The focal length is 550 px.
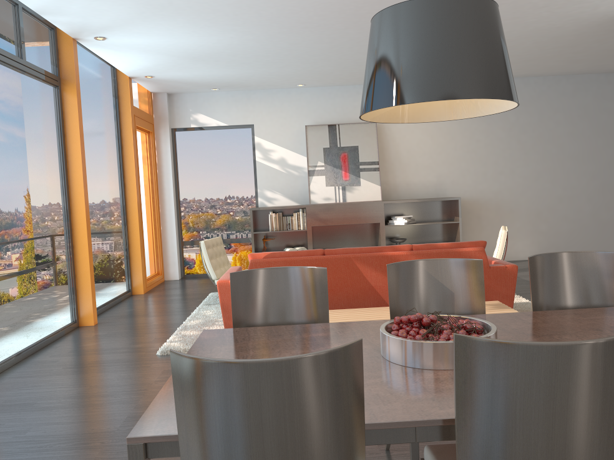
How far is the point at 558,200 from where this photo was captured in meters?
9.56

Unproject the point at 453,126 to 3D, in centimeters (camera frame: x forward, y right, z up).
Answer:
(946, 251, 178)

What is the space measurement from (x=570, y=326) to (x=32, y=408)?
131 inches

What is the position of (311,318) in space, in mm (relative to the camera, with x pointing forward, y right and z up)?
(2756, 20, -442)

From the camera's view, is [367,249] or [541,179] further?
[541,179]

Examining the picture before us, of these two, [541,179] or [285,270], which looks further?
[541,179]

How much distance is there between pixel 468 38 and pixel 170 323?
502cm

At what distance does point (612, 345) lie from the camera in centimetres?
125

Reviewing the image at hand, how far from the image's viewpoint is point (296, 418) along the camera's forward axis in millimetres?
1263

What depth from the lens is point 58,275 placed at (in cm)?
578

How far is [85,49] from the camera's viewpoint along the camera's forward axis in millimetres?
6841

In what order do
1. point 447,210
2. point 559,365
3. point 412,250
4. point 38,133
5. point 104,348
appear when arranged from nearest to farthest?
1. point 559,365
2. point 412,250
3. point 104,348
4. point 38,133
5. point 447,210

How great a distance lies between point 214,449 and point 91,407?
2743mm

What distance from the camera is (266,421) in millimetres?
1254

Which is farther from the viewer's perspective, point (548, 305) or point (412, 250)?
point (412, 250)

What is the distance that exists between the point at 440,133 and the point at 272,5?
4.98 metres

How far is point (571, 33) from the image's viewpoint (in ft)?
22.2

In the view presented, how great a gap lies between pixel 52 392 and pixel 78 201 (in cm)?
263

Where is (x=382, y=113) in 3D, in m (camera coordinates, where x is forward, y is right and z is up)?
(2.23, 0.30, 0.47)

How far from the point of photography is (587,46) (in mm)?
7470

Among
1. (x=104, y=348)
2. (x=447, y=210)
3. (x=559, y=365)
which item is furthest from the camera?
(x=447, y=210)

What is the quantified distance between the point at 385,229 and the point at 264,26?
4484 millimetres

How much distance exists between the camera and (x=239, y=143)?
9504mm
